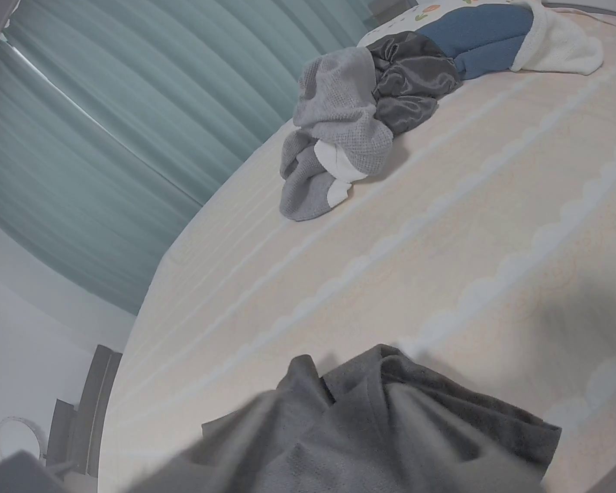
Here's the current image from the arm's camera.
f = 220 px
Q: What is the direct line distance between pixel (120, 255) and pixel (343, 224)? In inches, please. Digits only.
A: 85.6
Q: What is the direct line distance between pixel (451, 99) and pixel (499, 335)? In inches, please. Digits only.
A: 11.8
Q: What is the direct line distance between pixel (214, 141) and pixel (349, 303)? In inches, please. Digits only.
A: 57.7
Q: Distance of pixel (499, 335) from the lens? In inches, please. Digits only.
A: 3.2
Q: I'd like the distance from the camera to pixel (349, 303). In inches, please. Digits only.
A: 6.3
